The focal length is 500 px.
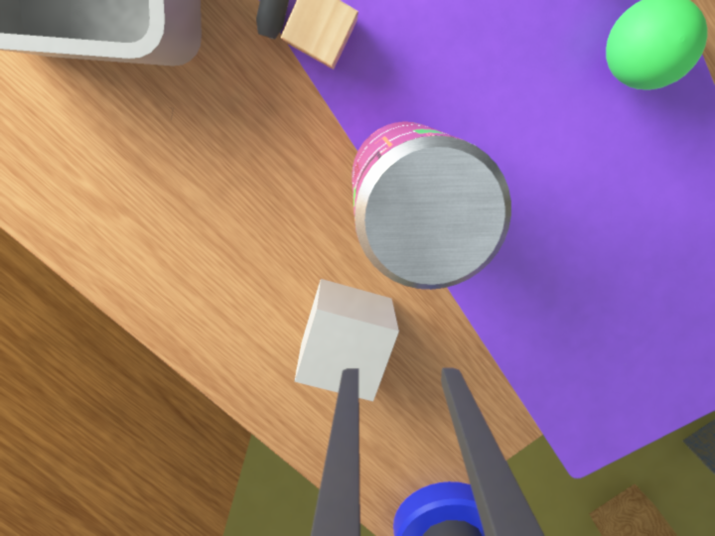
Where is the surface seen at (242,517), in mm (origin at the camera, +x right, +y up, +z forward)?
(-359, -781, 1550)

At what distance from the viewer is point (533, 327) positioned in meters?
0.36

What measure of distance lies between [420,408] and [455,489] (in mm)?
77

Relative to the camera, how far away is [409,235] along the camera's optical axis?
207 mm

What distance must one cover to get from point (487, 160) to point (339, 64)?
0.463ft

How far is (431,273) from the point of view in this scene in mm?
212

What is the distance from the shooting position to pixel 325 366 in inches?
12.09

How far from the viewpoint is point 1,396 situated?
0.57 m

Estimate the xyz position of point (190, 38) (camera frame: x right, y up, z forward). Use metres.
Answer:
(-0.092, 0.127, 0.273)

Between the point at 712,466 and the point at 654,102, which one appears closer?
the point at 654,102

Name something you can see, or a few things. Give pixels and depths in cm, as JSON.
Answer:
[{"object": "cube", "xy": [347, 337], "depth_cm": 30.1}, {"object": "plug", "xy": [271, 17], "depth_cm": 27.5}, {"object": "block", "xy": [321, 29], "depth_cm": 26.3}, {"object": "can", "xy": [428, 205], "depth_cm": 20.3}, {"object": "ball", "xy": [656, 43], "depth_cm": 25.5}]

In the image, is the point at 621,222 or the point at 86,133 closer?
the point at 86,133

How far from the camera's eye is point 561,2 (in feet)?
0.95

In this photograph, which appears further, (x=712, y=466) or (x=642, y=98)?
(x=712, y=466)

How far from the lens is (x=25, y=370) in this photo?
24.36 inches

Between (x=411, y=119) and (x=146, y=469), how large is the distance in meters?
0.59

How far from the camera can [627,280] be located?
34.7cm

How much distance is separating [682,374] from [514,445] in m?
0.14
